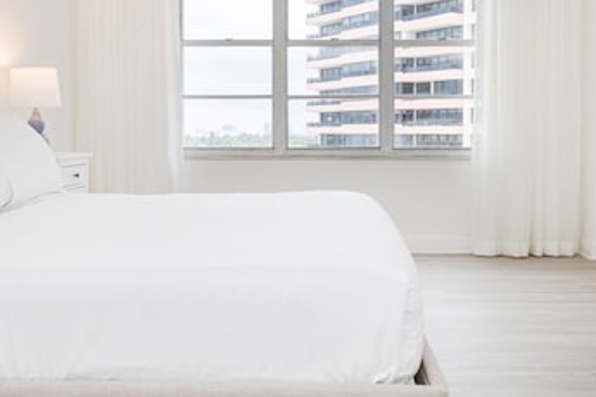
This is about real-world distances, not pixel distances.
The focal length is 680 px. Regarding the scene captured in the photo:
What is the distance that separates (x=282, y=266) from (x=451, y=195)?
3671mm

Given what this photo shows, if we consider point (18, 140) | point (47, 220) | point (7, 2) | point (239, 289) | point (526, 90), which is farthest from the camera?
point (526, 90)

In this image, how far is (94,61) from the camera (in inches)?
203

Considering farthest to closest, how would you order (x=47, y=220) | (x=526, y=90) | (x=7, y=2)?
1. (x=526, y=90)
2. (x=7, y=2)
3. (x=47, y=220)

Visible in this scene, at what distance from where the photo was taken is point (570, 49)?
5058 mm

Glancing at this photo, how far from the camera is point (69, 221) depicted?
8.26 ft

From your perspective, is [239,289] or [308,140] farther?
[308,140]

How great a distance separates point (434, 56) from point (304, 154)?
1303 millimetres

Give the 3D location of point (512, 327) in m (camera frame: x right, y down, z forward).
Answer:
(1.05, 0.63, 3.34)

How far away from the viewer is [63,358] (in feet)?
6.12

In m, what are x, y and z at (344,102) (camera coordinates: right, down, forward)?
(0.38, -0.78, 5.43)

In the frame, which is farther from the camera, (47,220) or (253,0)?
(253,0)

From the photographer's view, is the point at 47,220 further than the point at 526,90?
No

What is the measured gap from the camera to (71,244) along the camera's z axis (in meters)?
2.11

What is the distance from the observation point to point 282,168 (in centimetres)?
539

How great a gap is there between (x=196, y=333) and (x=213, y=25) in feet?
13.1

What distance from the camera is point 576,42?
504 centimetres

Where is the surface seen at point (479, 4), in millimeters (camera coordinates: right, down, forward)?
(1377, -1477, 5053)

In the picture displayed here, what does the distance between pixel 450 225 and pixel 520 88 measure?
118 centimetres

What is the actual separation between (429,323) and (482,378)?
746 millimetres

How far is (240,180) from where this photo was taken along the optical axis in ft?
17.7

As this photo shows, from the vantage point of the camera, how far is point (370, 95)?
541cm

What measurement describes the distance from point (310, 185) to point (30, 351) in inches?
144
